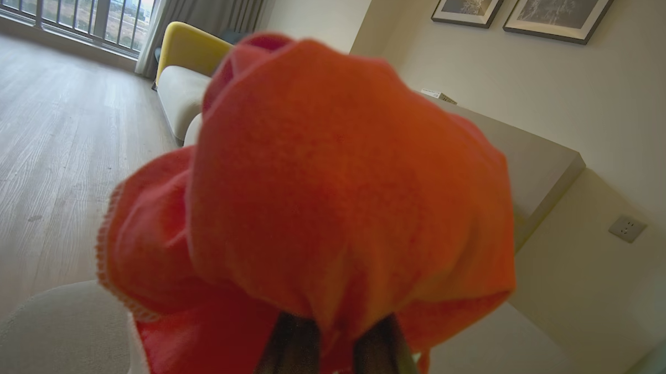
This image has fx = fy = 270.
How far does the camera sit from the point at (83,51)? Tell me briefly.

Estimated at 2.43 metres.

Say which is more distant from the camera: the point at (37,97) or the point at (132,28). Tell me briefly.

The point at (132,28) is the farther one.

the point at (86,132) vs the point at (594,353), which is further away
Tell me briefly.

The point at (86,132).

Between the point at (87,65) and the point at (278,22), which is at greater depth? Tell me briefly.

the point at (278,22)

